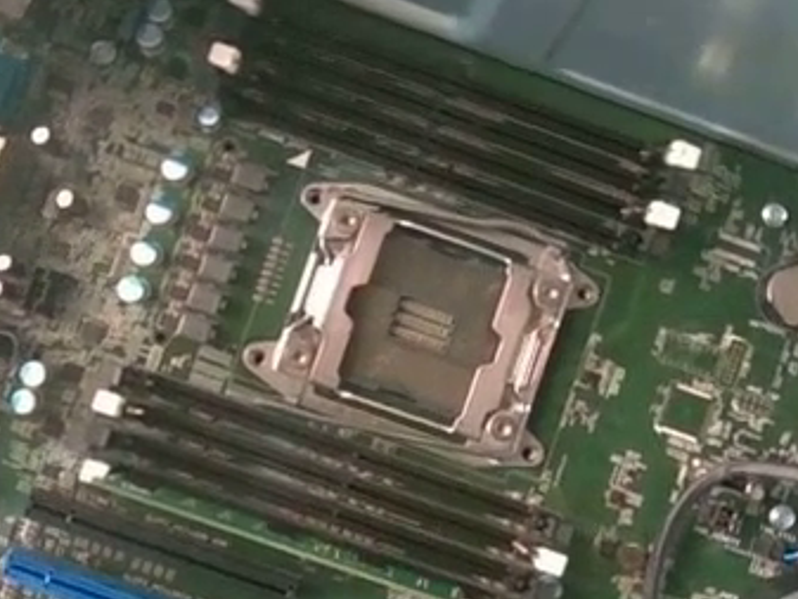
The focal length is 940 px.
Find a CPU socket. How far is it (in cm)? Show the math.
Pixel: (425, 320)
Edge pixels: (302, 281), (547, 362)
Apparent size = √((547 − 302)² + (362 − 281)²) = 258 px
Physical size ≈ 8.4 cm
Distance from the camera = focal length × physical size ÷ apparent size = 940 × 8.4 ÷ 258 = 30.6 cm
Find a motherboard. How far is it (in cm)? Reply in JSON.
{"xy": [372, 327], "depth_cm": 30.5}
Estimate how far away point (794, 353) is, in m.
0.312
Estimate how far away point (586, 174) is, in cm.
30.8
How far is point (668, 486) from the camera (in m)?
0.310
